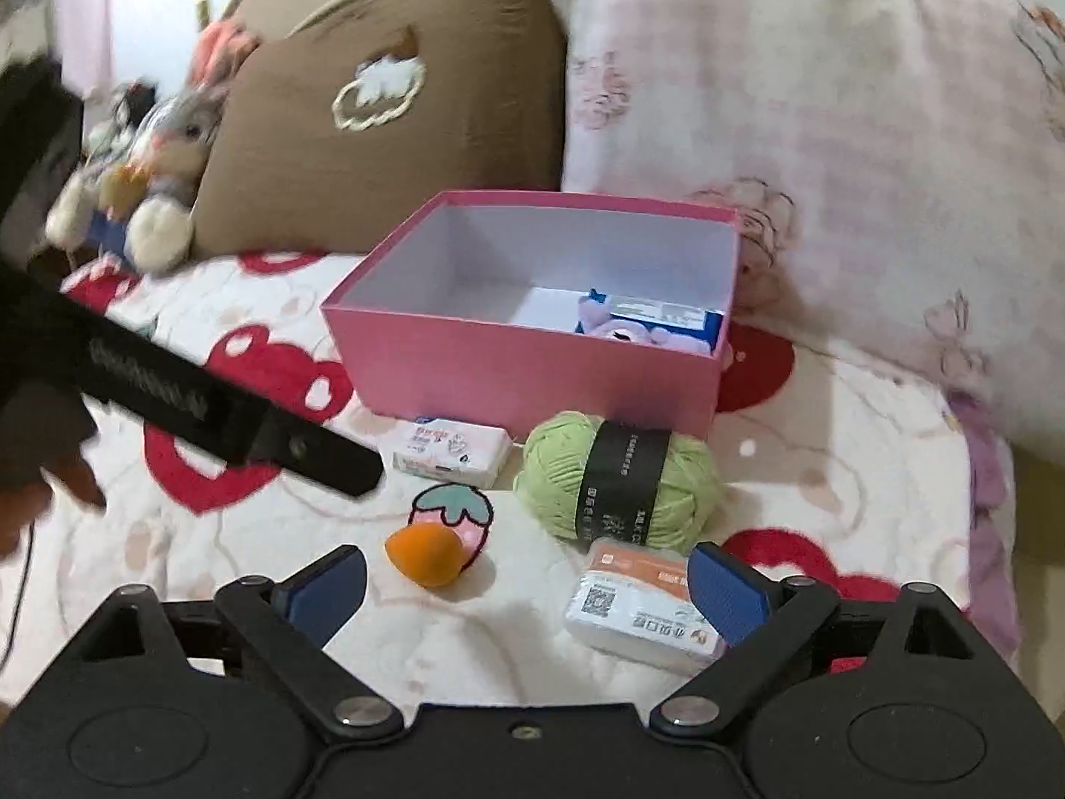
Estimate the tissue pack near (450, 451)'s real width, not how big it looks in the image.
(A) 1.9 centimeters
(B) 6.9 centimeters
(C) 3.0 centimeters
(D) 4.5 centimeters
(D) 4.5 centimeters
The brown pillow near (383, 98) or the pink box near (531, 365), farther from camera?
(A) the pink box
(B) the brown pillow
(B) the brown pillow
